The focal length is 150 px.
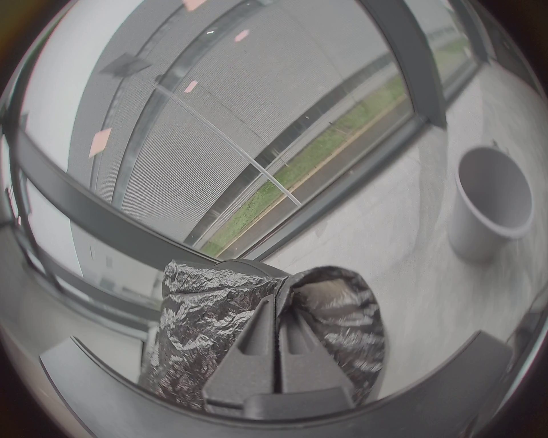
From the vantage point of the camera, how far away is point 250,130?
17.88 inches

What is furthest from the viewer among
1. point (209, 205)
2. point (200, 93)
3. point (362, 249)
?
point (209, 205)

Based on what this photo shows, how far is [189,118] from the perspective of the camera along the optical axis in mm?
382

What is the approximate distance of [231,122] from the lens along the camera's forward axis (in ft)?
1.390

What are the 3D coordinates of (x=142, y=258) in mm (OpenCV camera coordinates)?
(-602, 175, 530)

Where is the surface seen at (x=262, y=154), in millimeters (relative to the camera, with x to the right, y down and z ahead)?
(-43, -241, 520)

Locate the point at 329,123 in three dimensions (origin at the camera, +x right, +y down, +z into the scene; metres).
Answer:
(0.213, -0.369, 0.480)

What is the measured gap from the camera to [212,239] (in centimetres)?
73.2

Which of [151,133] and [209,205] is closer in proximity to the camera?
[151,133]

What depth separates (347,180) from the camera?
609 millimetres

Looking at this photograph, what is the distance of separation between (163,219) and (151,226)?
0.316ft

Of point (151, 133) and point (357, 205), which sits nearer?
point (151, 133)

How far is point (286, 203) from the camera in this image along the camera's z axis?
0.684 metres

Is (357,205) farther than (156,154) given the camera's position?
Yes

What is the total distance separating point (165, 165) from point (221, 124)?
10.24 inches

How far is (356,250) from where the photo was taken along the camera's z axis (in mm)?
490

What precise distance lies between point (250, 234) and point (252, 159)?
1.266 ft

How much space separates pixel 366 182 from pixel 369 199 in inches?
3.71

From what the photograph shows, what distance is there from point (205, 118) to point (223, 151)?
13.0cm

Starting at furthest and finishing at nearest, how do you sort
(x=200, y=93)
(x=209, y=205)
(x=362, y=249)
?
(x=209, y=205) → (x=362, y=249) → (x=200, y=93)

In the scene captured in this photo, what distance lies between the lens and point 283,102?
411mm

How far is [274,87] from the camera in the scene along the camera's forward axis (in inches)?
14.73

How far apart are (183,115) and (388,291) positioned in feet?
2.782
